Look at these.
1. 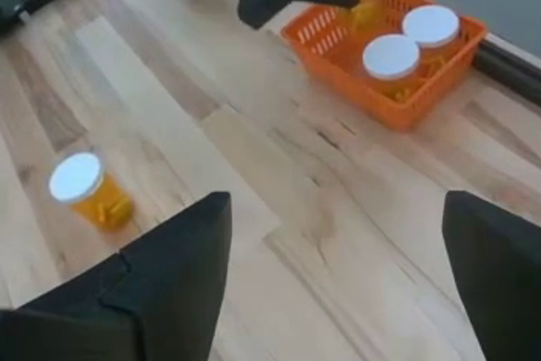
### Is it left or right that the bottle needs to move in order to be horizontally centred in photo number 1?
right

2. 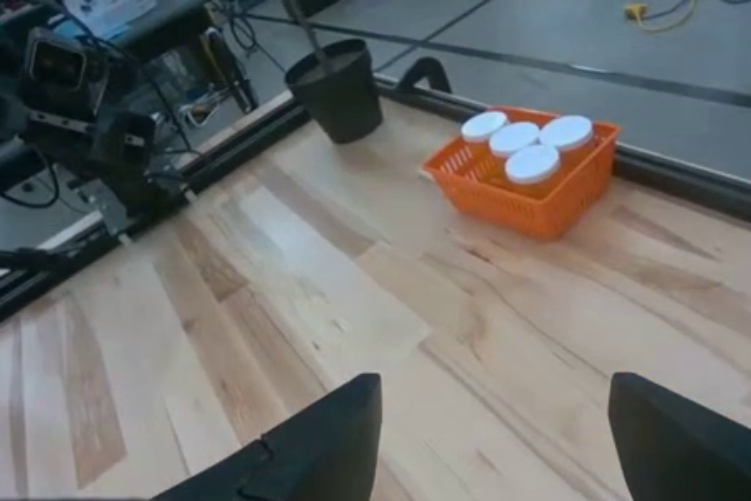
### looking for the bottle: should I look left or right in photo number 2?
right

